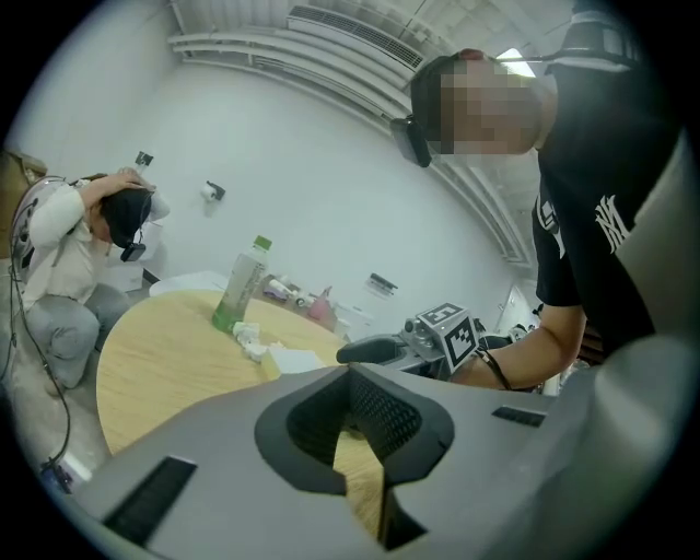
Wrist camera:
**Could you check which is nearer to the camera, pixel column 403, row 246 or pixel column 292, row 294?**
Pixel column 292, row 294

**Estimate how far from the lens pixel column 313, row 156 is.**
1254 mm

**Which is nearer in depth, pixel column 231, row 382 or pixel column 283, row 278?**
Pixel column 231, row 382

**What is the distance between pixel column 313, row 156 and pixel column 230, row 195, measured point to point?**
792 mm

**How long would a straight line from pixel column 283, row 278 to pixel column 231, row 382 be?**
1006 mm

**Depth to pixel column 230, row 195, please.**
1117 mm

